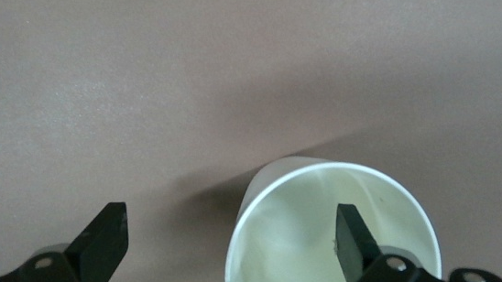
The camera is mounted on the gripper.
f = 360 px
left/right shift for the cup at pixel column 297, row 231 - right: 4 centimetres
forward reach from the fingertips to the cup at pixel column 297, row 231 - 4 centimetres
